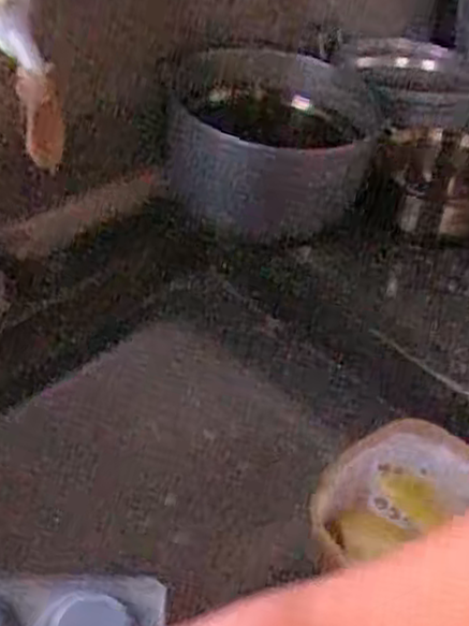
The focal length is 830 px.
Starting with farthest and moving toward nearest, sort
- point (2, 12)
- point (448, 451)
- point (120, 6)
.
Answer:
point (120, 6) > point (448, 451) > point (2, 12)

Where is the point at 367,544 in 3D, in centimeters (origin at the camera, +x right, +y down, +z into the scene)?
(10.7, 18.6, 64.8)

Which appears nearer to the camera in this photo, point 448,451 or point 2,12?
point 2,12

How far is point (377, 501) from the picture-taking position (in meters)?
0.681

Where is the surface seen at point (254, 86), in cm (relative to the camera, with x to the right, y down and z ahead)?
(2.5, -27.6, 104.3)

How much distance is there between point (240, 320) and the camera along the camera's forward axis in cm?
100.3

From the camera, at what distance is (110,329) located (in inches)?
40.15

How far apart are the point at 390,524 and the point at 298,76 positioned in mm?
662

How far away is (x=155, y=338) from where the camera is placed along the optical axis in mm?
1022

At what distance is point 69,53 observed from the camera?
1011mm

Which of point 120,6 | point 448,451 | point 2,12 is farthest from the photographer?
point 120,6

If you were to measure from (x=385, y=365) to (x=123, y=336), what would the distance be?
1.054ft

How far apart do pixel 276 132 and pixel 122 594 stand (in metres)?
0.763

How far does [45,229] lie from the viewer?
3.131 feet

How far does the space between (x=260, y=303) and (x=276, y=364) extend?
0.078m

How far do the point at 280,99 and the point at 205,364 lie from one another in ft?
1.155

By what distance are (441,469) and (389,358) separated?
251mm

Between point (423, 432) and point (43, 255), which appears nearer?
point (423, 432)

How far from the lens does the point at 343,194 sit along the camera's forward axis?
38.61 inches

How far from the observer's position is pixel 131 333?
3.359 feet

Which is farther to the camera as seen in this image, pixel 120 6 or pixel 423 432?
pixel 120 6

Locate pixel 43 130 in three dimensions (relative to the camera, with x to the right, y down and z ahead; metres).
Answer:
(-0.146, -0.138, 0.644)

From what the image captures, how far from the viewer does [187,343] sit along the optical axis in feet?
3.321
